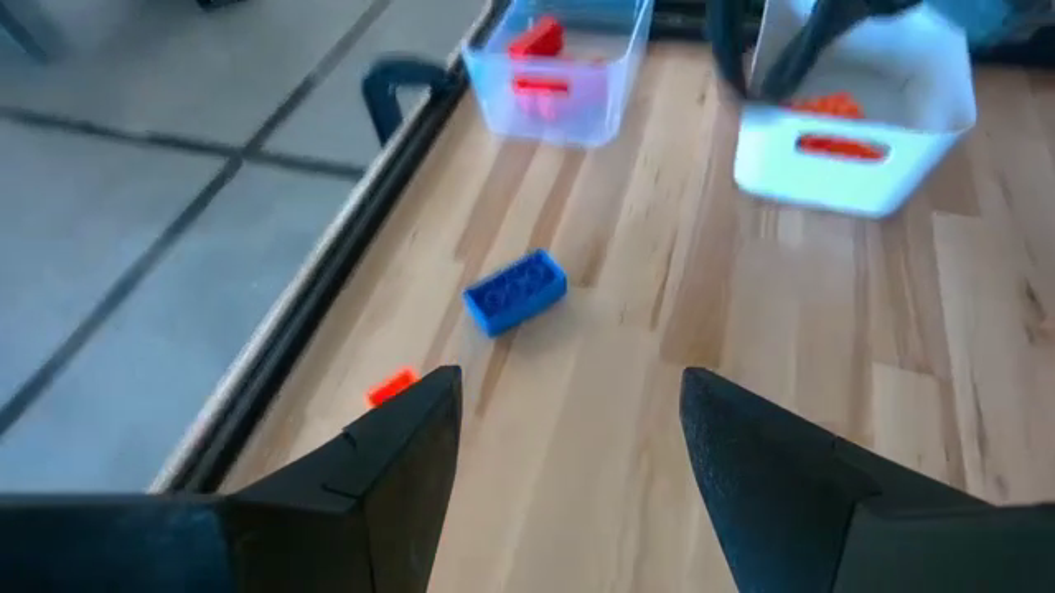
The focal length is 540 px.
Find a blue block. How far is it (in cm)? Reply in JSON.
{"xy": [525, 287], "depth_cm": 36.2}
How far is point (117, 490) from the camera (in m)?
1.228
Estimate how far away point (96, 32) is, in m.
2.686
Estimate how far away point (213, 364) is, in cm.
141.3
